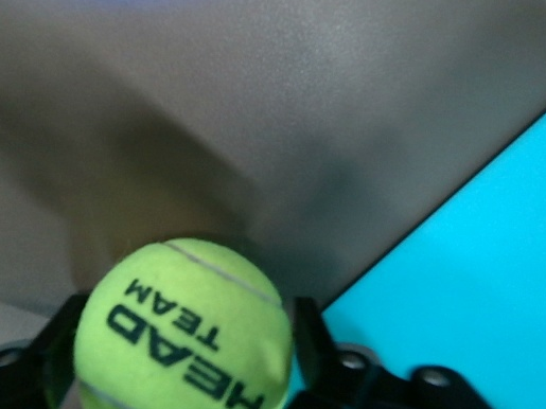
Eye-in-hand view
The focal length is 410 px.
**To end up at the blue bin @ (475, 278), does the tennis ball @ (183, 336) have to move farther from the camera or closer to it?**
farther

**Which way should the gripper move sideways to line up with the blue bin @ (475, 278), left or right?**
right

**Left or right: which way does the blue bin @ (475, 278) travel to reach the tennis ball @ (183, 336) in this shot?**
left

